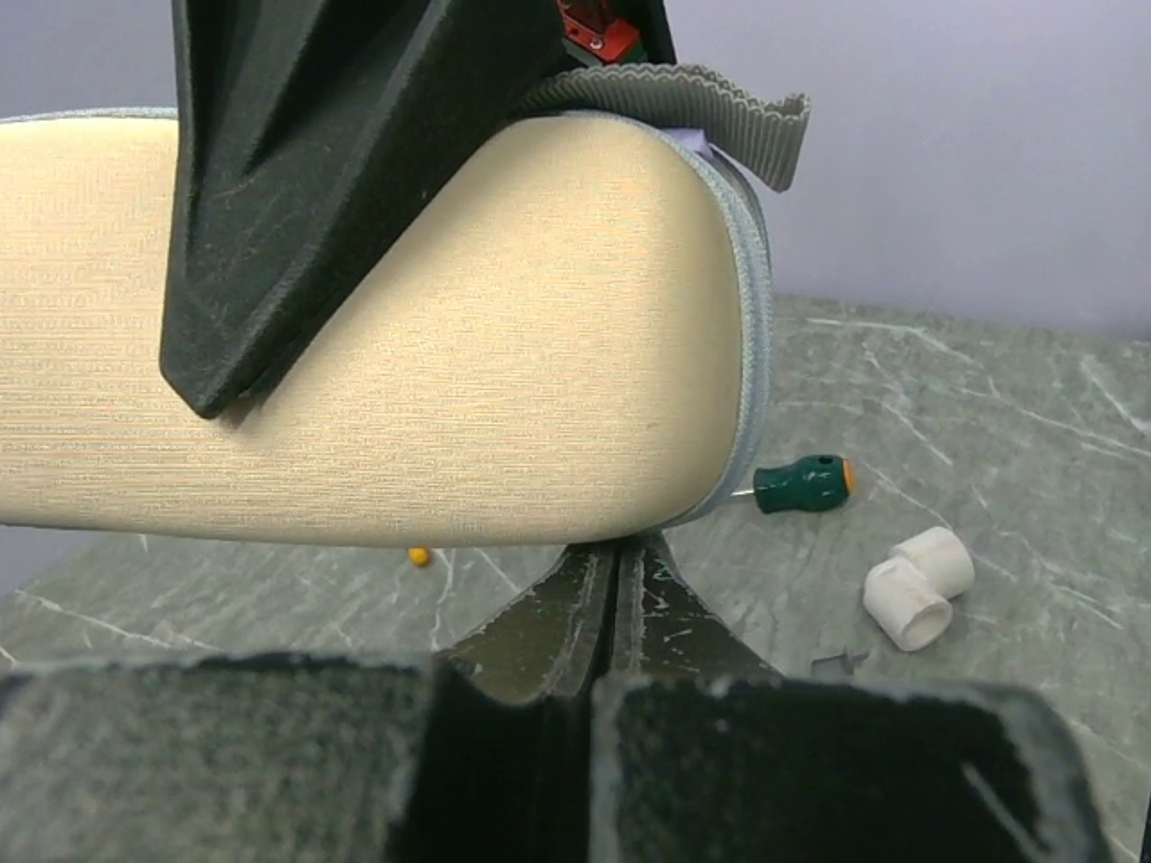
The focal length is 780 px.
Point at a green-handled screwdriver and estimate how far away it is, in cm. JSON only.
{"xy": [806, 486], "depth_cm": 48.3}
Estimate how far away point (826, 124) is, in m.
0.657
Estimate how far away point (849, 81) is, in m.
0.625
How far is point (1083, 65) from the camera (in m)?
0.534
